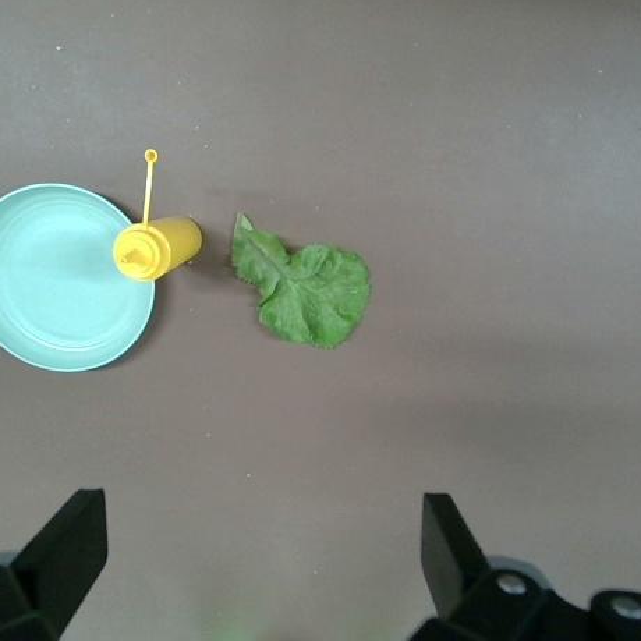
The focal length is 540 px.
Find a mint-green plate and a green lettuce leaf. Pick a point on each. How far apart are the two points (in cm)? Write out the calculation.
Mint-green plate: pixel (52, 298), depth ≈ 58.2 cm
Green lettuce leaf: pixel (315, 289), depth ≈ 57.6 cm
Difference across the image ≈ 28.5 cm
Depth difference = 58.2 − 57.6 = 0.6 cm
Distance = √(difference across the image² + depth difference²) = √(28.5² + 0.6²) = 28.5 cm
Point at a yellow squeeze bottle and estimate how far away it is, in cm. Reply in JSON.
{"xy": [148, 250], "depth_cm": 42.4}
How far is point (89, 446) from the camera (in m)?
0.626
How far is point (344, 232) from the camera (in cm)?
57.2
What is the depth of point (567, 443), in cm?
62.0
